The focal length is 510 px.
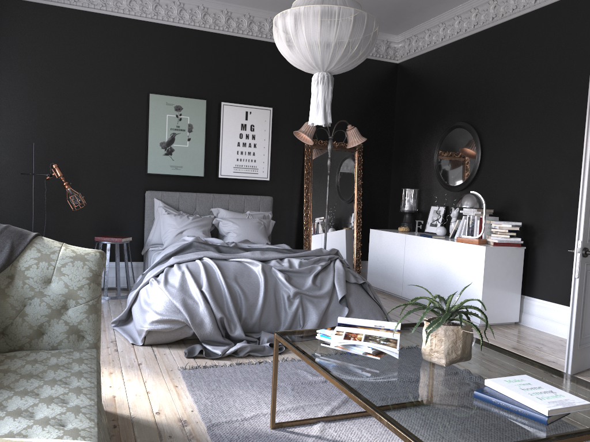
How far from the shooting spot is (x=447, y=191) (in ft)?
23.0

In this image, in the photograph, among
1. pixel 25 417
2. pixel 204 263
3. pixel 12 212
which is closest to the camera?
pixel 25 417

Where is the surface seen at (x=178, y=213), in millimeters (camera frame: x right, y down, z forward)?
(-1529, -236, 6695)

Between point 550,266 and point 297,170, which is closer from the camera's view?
point 550,266

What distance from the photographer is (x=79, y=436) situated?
5.91ft

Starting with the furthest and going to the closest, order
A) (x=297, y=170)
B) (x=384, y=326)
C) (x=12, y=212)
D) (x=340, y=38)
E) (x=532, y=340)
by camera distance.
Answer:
1. (x=297, y=170)
2. (x=12, y=212)
3. (x=532, y=340)
4. (x=340, y=38)
5. (x=384, y=326)

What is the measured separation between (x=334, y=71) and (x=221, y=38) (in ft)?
12.8

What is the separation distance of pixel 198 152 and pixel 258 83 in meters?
1.35

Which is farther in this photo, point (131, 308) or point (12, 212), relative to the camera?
point (12, 212)

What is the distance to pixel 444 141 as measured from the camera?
23.1ft

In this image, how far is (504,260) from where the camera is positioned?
18.2ft

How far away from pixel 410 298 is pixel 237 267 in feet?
9.33

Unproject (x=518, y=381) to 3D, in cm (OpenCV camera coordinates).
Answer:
(90, 61, 206)

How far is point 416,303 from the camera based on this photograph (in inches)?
97.3

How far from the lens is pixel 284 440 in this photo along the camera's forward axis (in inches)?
108

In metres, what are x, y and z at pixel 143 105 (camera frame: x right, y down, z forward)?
(-2.02, -1.67, 6.79)

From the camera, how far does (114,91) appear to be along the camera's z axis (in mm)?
6642

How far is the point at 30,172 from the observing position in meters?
6.35

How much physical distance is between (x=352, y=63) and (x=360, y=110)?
4.41m

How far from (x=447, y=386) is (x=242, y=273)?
285 cm

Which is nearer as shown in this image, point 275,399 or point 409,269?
point 275,399

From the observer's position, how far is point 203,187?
283 inches

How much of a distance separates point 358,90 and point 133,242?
4083 millimetres
